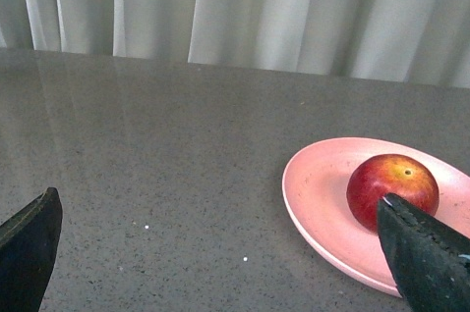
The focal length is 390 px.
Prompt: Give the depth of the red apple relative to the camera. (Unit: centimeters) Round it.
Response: 38

